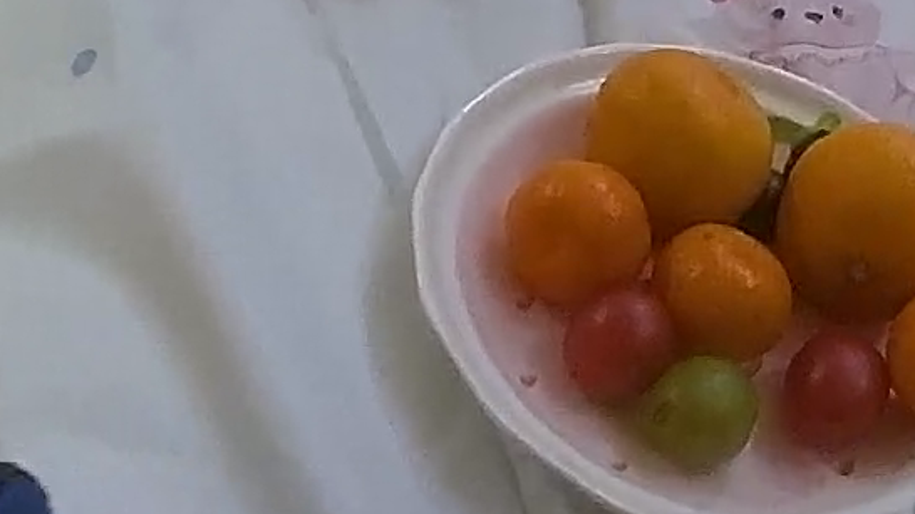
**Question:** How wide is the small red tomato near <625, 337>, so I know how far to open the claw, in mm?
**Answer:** The small red tomato near <625, 337>: about 32 millimeters.

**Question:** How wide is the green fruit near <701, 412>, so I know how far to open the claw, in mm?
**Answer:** The green fruit near <701, 412>: about 33 millimeters.

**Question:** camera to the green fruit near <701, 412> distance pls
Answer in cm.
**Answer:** Close to 27.2 centimeters.

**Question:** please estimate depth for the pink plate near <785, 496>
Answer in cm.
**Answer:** The depth is 27.3 centimeters.

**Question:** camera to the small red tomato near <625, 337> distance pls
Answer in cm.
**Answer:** 28.5 centimeters or so.

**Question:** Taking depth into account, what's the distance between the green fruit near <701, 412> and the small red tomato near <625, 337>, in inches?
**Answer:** Approximately 1.2 inches.

